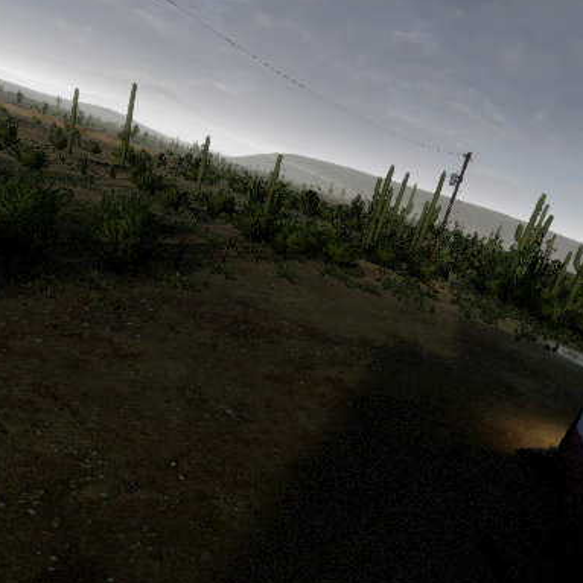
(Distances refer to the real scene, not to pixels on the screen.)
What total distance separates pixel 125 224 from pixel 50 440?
8.95 meters

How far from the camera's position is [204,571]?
4.37m

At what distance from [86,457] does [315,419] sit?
355 cm

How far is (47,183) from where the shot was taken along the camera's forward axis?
31.3m

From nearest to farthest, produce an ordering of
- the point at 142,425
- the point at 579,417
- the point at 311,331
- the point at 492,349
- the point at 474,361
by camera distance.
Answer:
the point at 142,425, the point at 579,417, the point at 311,331, the point at 474,361, the point at 492,349

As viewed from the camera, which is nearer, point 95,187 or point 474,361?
point 474,361

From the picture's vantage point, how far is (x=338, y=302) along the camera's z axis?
1816cm

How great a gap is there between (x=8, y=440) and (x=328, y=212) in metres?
61.7

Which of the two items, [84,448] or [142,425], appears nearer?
[84,448]

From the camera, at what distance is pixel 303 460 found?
6676mm

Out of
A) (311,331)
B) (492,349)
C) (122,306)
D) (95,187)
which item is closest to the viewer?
(122,306)

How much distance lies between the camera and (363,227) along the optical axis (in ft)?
204

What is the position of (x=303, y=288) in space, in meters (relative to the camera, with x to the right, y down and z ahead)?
(0.51, -0.03, 18.48)

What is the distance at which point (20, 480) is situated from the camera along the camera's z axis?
499cm

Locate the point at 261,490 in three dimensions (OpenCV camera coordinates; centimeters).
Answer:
(-36, 244, 576)

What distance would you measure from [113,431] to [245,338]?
5.10 meters

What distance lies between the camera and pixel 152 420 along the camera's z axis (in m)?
6.60

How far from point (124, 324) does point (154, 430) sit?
4212 mm

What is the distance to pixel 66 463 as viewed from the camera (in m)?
5.40

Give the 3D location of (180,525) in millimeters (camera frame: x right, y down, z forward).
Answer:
(-1135, 2427, 4893)

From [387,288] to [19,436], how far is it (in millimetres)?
20152

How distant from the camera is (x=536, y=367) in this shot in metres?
16.8

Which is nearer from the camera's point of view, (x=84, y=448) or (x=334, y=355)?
(x=84, y=448)
